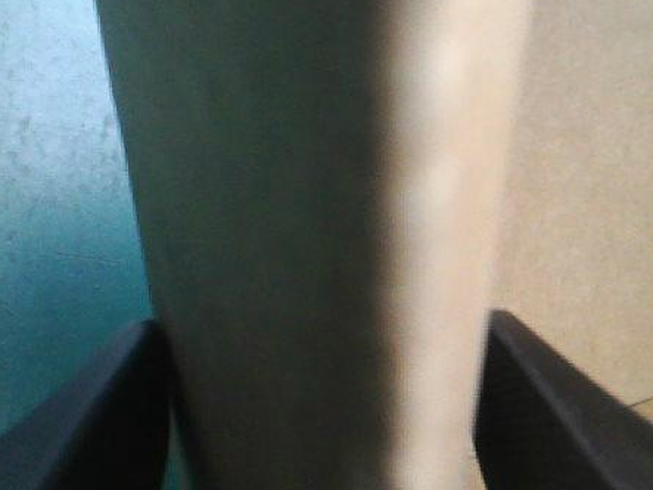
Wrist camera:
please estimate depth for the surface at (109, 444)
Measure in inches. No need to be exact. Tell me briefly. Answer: The range from the camera to the surface at (109, 444) is 4 in.
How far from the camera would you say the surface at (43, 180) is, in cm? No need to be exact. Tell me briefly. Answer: The surface at (43, 180) sits 31 cm from the camera.
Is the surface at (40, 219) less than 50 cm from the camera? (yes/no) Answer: Yes
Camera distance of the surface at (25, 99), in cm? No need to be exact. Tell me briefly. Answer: The depth of the surface at (25, 99) is 31 cm.
